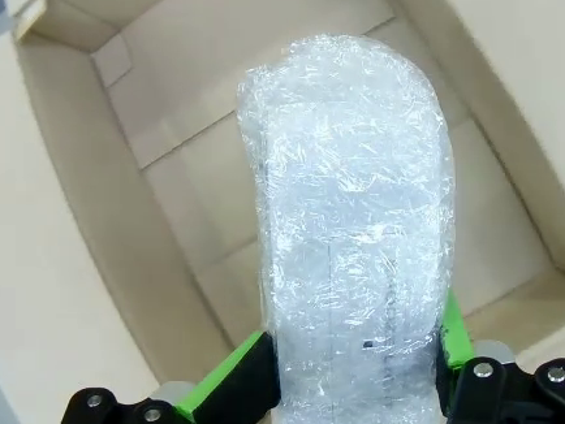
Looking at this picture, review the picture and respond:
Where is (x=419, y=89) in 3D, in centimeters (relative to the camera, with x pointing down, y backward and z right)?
(-3.2, -11.6, 3.6)

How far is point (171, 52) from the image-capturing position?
36.7 cm

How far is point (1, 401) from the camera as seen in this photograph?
5.470ft

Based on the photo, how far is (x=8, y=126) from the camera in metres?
0.288

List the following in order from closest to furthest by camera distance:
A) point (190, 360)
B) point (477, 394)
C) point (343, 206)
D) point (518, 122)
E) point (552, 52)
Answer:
point (477, 394), point (343, 206), point (552, 52), point (518, 122), point (190, 360)

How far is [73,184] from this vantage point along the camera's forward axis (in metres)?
0.294

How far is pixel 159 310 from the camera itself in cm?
31.1

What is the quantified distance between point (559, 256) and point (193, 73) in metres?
0.304

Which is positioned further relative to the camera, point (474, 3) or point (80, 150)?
point (80, 150)

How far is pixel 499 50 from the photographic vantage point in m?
0.204

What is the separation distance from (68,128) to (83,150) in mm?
20

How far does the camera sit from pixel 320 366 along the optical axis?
0.417ft

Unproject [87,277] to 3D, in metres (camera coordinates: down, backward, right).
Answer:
(0.042, -0.279, -0.123)

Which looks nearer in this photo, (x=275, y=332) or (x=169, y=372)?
(x=275, y=332)

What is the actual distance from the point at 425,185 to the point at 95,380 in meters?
0.253

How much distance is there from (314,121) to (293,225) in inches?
1.06

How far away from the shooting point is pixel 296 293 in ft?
0.407

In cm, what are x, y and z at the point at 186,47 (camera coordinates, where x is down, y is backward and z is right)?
(-13.3, -36.3, -8.0)

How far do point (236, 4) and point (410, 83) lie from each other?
0.905ft

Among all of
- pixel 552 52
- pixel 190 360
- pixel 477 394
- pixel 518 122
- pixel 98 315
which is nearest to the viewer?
pixel 477 394

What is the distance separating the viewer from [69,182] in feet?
0.953

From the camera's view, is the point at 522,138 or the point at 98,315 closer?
the point at 522,138

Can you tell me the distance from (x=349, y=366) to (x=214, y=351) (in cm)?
23.7
